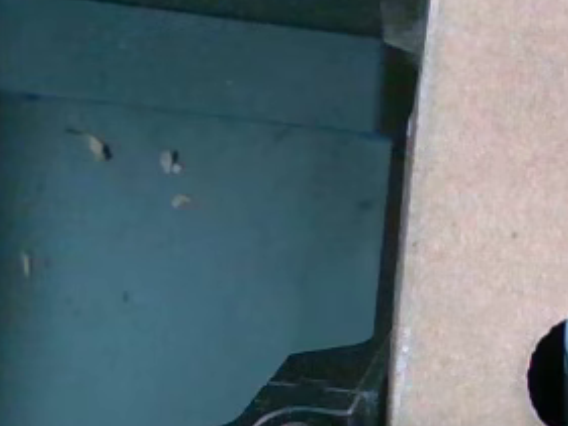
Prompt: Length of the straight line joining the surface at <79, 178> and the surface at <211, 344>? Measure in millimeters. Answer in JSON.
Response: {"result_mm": 89}

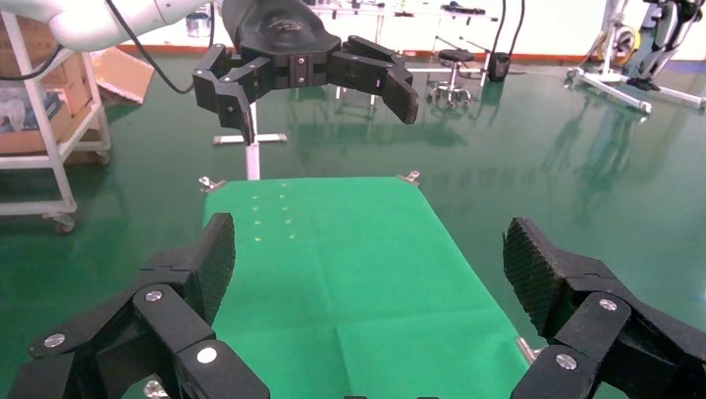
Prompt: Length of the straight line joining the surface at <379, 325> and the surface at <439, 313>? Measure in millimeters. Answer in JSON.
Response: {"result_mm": 127}

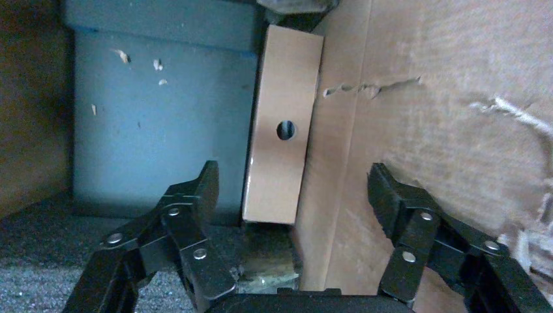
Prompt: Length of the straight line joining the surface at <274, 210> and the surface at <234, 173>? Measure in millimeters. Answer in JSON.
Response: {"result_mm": 60}

